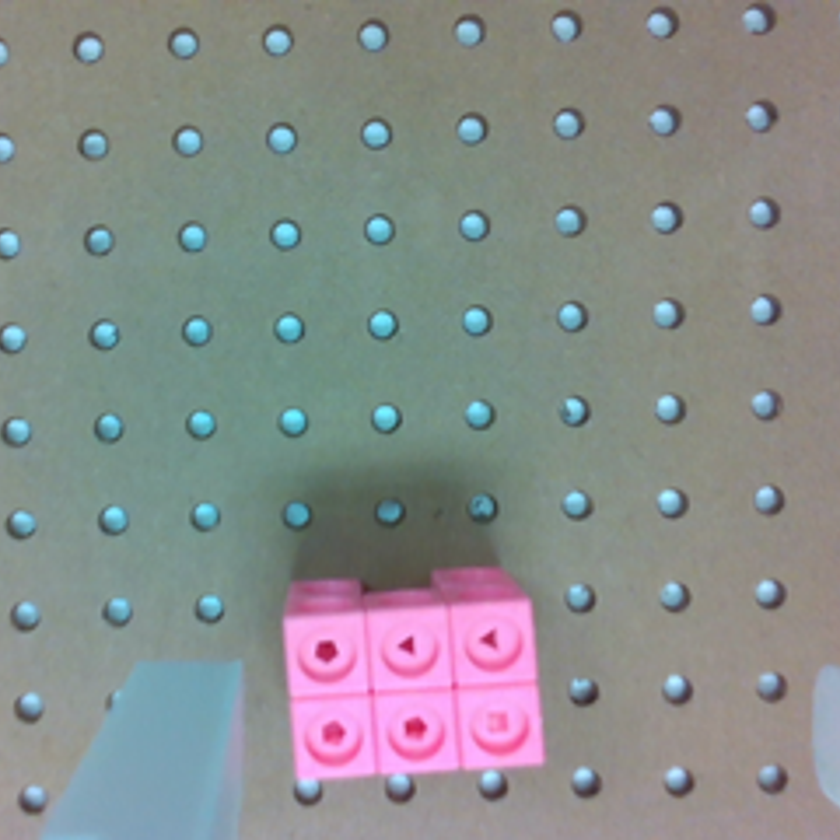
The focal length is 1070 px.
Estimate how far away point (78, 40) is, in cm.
28.5
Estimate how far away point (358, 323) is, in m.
0.286
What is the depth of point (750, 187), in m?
0.284
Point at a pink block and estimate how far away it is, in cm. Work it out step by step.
Location: (498, 719)
Edges: (459, 731), (539, 724)
Span in pixels = √((539 - 459)² + (731 - 724)²) = 80 px
Physical span ≈ 1.9 cm
Depth = focal length × physical span / span in pixels = 1070 × 1.9 / 80 = 25.4 cm
